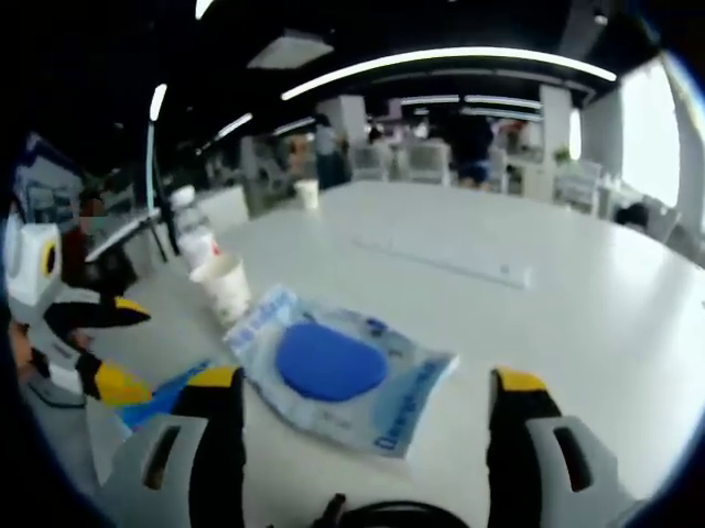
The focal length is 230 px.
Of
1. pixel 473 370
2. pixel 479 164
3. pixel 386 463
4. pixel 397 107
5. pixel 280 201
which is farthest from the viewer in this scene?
pixel 280 201

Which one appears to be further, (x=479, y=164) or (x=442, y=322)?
(x=479, y=164)

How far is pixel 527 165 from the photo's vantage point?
2069 millimetres

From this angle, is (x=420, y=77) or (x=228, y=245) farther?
(x=420, y=77)

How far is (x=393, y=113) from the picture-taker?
2.71 m

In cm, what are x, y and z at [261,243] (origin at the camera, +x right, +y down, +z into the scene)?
(-22.9, -5.6, 49.4)

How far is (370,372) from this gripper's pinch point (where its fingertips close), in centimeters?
6.1

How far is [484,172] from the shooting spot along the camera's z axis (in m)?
2.02

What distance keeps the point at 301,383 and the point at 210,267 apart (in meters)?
0.19

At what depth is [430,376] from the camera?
15.9 cm

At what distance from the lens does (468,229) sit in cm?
45.3

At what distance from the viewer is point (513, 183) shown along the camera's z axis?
2.34m

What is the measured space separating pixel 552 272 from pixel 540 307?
111 mm

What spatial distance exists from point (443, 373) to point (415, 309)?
0.11 meters

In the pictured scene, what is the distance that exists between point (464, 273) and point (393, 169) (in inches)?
107.47

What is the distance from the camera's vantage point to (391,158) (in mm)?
2673

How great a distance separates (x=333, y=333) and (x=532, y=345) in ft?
0.69

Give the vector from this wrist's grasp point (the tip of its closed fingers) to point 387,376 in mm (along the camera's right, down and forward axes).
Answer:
(9, 34, 50)

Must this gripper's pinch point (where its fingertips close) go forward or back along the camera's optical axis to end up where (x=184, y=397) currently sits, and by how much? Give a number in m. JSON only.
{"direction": "back", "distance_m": 0.069}

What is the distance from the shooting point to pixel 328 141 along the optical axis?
308.0 centimetres

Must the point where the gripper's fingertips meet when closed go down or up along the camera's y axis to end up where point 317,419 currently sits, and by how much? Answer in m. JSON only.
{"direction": "down", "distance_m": 0.057}

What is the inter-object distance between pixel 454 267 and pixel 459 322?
0.386 ft

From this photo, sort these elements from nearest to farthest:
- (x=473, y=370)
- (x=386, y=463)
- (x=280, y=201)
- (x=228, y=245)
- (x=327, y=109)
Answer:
(x=386, y=463), (x=473, y=370), (x=228, y=245), (x=280, y=201), (x=327, y=109)

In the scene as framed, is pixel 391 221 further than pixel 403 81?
No

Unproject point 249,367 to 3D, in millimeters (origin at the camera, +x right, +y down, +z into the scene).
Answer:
(-108, 95, 190)

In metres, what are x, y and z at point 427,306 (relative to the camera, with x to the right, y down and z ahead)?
(0.077, 0.045, 0.266)

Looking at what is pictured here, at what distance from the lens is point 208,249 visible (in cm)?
25.7
